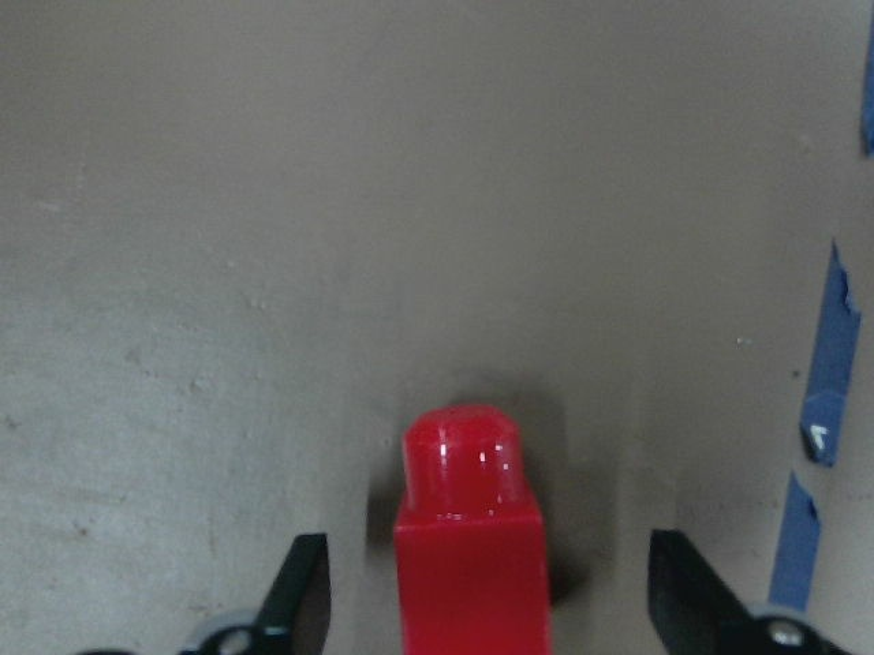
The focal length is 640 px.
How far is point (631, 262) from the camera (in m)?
0.158
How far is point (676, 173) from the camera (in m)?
0.156
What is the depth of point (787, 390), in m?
0.158
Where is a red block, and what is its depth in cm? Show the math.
Location: (469, 528)
Edges: (394, 536), (543, 528)
Size in pixels = sqrt((543 - 394)**2 + (536 - 528)**2) = 149 px
Real size ~ 3.1 cm
Distance = focal length * real size / size in pixels = 640 * 3.1 / 149 = 13.3 cm
